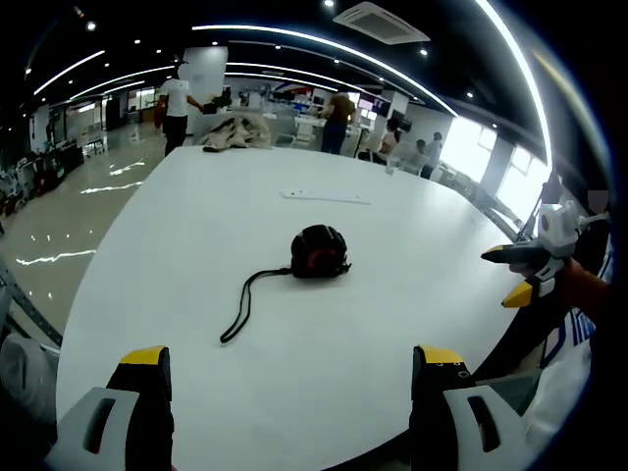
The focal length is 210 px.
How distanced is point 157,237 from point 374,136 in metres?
3.982

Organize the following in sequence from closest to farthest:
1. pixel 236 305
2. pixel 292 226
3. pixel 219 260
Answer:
pixel 236 305
pixel 219 260
pixel 292 226

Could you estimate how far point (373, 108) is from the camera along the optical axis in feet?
10.402

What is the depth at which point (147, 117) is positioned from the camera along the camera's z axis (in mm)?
3871

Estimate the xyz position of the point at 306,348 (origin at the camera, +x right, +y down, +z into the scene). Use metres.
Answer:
(0.008, 0.131, 0.252)

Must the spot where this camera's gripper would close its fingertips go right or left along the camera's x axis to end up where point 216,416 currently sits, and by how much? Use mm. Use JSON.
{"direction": "left", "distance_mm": 96}

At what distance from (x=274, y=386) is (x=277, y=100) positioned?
22.660 feet

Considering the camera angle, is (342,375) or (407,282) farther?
(407,282)

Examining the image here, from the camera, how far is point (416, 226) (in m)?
0.621

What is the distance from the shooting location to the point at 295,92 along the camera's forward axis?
5.321 m

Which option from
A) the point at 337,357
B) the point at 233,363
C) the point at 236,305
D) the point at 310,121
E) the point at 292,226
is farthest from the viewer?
the point at 310,121

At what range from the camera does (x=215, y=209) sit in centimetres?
45.5

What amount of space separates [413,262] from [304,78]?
718.6 centimetres

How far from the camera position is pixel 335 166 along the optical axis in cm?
93.6

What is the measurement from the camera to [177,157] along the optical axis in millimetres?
707

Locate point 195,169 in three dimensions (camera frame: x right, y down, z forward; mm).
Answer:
(-369, -281, 626)

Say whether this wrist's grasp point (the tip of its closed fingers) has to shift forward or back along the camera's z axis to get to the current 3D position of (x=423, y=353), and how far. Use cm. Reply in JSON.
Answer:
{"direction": "back", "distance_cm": 3.0}

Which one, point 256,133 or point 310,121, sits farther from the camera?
point 310,121

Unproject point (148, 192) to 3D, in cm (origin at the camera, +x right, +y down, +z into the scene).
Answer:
(-43.7, -16.2, 46.5)

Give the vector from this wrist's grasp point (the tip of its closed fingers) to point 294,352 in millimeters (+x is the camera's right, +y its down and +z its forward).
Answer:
(-11, 74, 129)

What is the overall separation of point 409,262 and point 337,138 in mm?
2899

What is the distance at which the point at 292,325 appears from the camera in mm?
276

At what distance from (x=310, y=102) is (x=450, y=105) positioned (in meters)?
4.410

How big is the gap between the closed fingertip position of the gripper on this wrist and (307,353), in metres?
0.152

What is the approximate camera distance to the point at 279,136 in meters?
2.986

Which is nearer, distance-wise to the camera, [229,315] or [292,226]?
[229,315]

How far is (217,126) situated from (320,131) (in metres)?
2.640
